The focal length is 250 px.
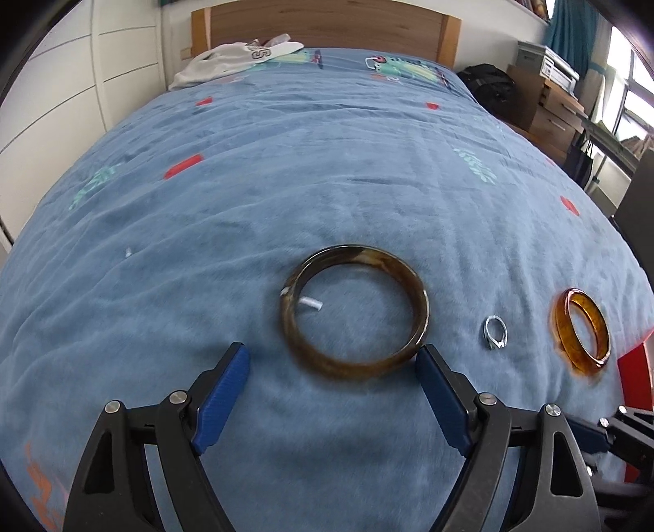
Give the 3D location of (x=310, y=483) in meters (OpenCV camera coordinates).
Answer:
(-0.009, 0.084, 0.078)

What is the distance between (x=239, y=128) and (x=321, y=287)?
0.27m

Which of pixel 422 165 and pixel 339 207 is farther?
pixel 422 165

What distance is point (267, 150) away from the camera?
22.7 centimetres

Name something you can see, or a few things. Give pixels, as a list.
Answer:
- dark bangle (354, 312)

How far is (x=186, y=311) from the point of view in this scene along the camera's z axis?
0.387 feet

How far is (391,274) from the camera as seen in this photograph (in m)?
0.14

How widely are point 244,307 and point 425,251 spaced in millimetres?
113

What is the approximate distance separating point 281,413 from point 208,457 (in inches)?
1.60

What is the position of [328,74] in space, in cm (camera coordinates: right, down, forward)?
(-1.3, -67.3, 62.9)

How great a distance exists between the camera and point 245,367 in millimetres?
101

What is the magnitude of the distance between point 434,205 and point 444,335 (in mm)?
113

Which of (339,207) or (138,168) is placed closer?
(339,207)

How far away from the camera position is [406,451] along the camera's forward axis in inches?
3.42

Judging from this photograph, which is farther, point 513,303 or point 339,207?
point 339,207

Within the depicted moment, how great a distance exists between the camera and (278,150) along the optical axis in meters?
0.23

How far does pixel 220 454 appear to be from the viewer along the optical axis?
0.08m

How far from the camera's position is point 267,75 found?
0.62 m
